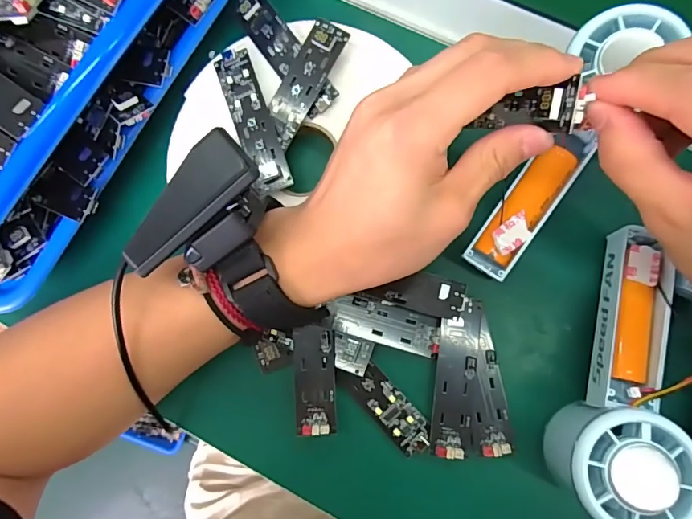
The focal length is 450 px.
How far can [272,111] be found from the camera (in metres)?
0.281

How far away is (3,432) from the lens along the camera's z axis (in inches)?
9.42

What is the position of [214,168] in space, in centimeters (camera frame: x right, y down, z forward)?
(-5.7, -3.9, 19.6)

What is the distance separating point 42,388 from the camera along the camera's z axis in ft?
0.823

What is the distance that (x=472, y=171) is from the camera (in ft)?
0.665

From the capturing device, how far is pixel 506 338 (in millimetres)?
275

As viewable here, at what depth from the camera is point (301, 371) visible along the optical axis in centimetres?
26.5

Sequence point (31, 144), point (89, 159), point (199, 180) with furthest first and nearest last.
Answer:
point (89, 159)
point (31, 144)
point (199, 180)

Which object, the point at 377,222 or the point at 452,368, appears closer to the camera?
the point at 377,222

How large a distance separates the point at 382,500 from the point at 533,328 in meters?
0.138

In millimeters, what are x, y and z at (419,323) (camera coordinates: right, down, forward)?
(45, 38, 273)

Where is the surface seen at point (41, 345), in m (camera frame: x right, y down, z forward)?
(-0.169, 0.047, 0.251)

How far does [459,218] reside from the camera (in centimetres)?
20.0

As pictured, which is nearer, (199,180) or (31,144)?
(199,180)

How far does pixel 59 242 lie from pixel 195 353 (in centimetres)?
11.3

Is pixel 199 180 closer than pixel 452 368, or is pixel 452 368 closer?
pixel 199 180

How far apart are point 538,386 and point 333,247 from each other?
156 mm

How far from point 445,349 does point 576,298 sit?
0.288 feet

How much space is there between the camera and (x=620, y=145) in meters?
0.182

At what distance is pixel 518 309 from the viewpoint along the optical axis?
0.276 meters

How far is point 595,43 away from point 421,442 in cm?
23.4

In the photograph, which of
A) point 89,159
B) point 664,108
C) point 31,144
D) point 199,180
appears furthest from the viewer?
point 89,159

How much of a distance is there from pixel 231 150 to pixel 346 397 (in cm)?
16.2
